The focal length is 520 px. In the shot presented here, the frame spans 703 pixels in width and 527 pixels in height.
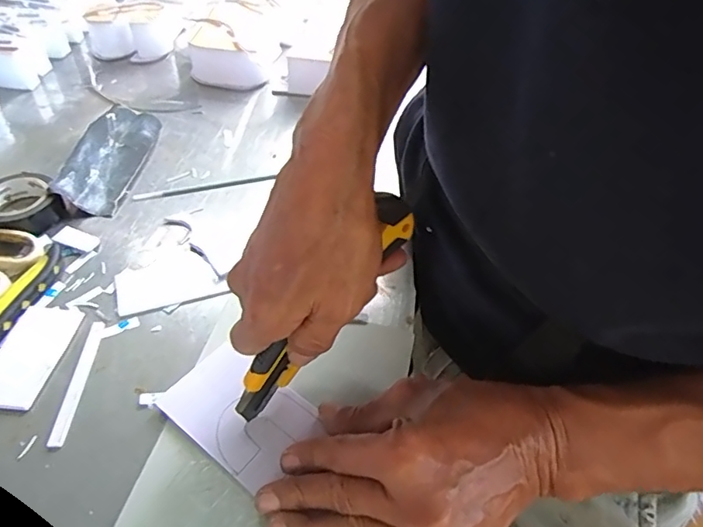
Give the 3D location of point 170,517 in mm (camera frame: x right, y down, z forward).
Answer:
(-98, 138, 285)

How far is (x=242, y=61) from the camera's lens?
1.838ft

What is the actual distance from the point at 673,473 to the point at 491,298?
5.46 inches

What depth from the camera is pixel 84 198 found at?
44.1 cm

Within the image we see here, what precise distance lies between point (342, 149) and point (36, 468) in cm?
25.1

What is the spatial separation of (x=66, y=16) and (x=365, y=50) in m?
0.526

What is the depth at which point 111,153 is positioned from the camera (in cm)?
48.2

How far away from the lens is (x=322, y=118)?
0.248 m

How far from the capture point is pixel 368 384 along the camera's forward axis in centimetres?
34.4

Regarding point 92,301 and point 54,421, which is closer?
point 54,421

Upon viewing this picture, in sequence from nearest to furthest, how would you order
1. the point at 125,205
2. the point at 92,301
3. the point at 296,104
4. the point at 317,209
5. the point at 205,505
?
1. the point at 317,209
2. the point at 205,505
3. the point at 92,301
4. the point at 125,205
5. the point at 296,104

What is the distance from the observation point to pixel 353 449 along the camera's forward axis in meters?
0.261

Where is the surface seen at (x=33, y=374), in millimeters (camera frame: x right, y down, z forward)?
(-202, 71, 338)

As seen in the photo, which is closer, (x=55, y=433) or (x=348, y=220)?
(x=348, y=220)

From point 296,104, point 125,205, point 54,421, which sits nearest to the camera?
point 54,421

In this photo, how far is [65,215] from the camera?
44.0 cm

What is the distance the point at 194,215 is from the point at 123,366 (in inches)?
5.74

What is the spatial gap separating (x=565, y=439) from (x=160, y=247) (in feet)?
1.047

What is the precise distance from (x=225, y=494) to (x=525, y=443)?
0.543 ft

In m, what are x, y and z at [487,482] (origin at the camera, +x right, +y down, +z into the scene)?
(0.064, 0.103, 0.244)

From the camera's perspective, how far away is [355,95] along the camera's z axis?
242mm

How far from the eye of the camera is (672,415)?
235mm
